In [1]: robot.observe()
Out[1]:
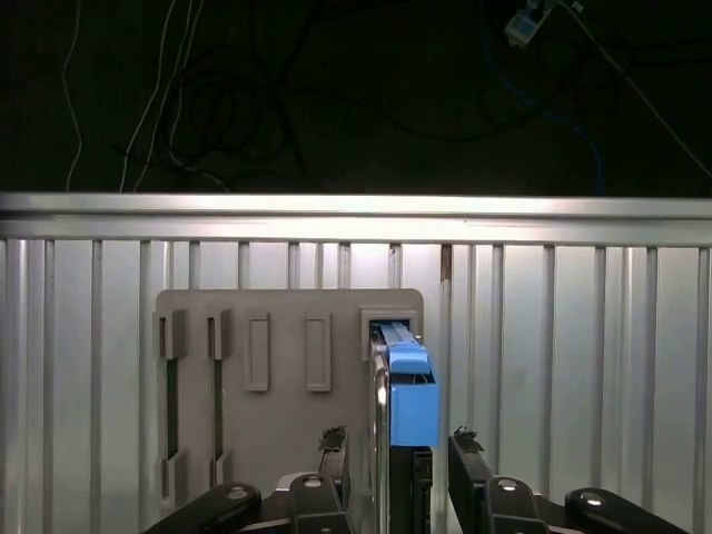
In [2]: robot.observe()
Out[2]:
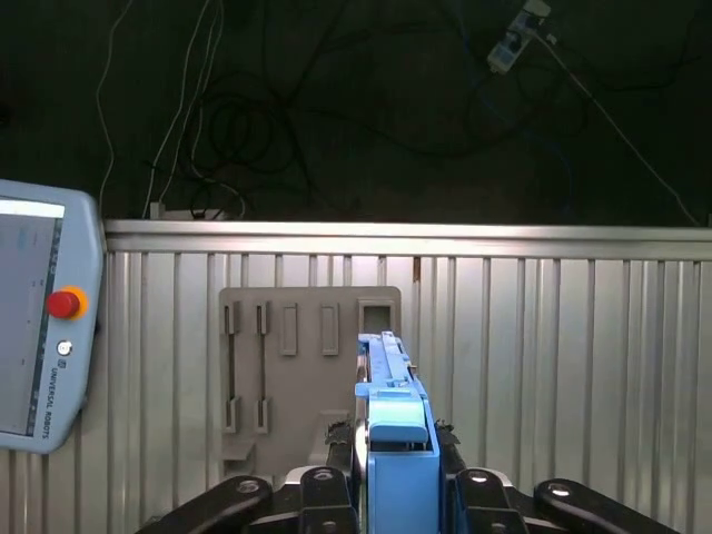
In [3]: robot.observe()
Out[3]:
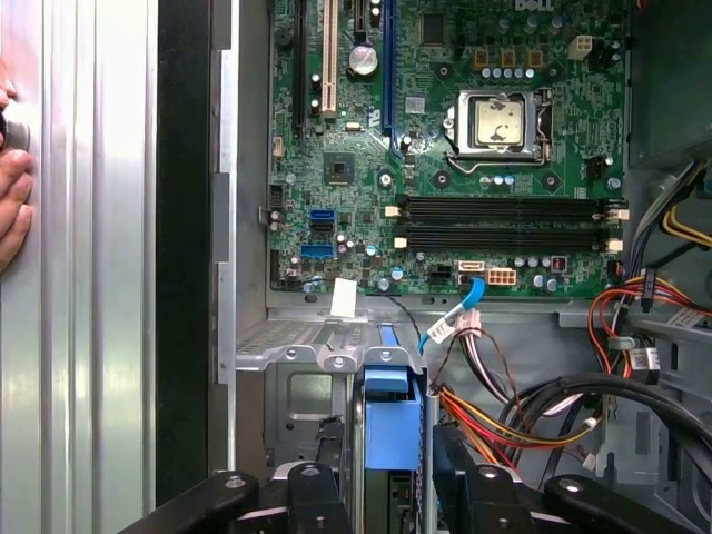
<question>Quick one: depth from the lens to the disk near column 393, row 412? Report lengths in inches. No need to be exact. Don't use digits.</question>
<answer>Seven inches</answer>
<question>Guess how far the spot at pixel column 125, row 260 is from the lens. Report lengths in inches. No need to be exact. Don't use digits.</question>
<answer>Thirteen inches</answer>
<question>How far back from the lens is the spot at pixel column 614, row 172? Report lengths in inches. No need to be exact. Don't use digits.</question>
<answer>Twelve inches</answer>
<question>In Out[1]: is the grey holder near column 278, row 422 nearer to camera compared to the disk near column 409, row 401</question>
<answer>No</answer>
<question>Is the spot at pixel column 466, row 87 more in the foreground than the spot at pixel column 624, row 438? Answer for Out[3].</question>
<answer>No</answer>
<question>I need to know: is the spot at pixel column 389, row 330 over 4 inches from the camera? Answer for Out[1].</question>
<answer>Yes</answer>
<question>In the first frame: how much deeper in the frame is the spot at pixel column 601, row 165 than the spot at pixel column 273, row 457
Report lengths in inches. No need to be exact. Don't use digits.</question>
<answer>Thirty-two inches</answer>
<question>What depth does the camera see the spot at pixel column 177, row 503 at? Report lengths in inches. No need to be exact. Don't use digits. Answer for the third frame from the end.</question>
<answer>Thirteen inches</answer>
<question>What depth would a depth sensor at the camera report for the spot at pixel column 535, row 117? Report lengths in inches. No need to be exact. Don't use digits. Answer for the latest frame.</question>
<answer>Twelve inches</answer>
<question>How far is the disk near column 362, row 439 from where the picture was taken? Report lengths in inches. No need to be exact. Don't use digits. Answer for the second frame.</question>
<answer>Five inches</answer>
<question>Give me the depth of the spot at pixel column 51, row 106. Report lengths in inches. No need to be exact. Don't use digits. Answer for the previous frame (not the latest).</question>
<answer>Fifty-four inches</answer>
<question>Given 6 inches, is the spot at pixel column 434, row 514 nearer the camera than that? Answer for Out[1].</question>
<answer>No</answer>
